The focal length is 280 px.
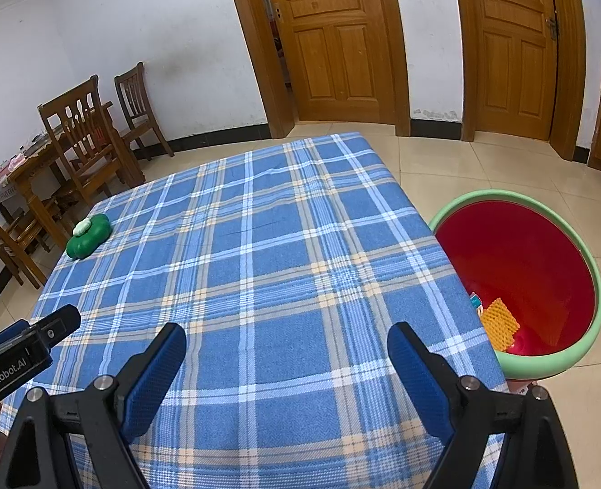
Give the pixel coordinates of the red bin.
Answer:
(574, 246)

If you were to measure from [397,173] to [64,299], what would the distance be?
4.718 feet

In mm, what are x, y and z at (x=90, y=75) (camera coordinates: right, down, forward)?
(-2011, -1677, 1739)

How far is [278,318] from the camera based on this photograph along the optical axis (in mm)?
219

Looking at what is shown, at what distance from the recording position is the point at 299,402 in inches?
6.51

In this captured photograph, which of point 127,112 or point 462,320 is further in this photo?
point 127,112

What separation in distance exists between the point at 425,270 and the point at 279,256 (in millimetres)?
137

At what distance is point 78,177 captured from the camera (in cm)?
118.2

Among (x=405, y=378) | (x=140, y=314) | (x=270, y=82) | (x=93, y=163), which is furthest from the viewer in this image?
(x=270, y=82)

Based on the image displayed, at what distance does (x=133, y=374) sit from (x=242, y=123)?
216.0 centimetres

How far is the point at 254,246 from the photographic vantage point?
11.31 inches

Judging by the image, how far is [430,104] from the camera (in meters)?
1.46

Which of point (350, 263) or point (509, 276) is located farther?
point (509, 276)

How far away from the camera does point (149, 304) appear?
255mm

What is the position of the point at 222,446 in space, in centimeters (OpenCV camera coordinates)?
(-5.1, 13.7, 14.7)

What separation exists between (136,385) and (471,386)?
0.10 metres

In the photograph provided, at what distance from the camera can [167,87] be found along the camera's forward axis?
1.80 m

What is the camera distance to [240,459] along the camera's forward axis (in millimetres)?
139
